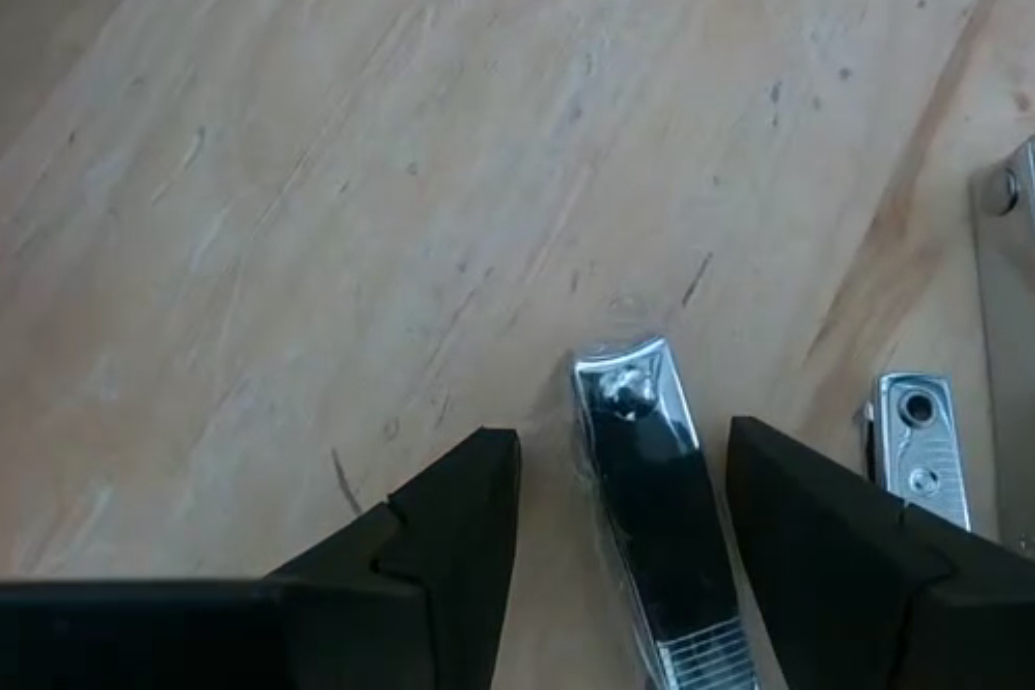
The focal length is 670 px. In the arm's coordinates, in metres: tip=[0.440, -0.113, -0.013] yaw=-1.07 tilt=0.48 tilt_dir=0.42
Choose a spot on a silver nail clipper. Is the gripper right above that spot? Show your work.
Silver nail clipper: at (644, 461)
Spot straight below the gripper: (617, 441)
Offset right in the image ≈ 0.002 m
Offset up in the image ≈ -0.002 m
Image right, in the arm's axes = (cos(yaw), sin(yaw)) = (cos(-1.07), sin(-1.07)) = (0.480, -0.877)
Image up, in the arm's axes = (-sin(yaw), cos(yaw)) = (0.877, 0.480)
Move = offset right × image right + offset up × image up = 0.002 × (0.480, -0.877) + (-0.002) × (0.877, 0.480) = (-0.001, -0.003) m
Goal = tip + move = (0.440, -0.113) + (-0.001, -0.003) = (0.439, -0.116) m
Length of the move = √((-0.001)² + (-0.003)²) = 0.003 m
Lined up (within 0.02 m)? 0.003 < 0.02, so yes
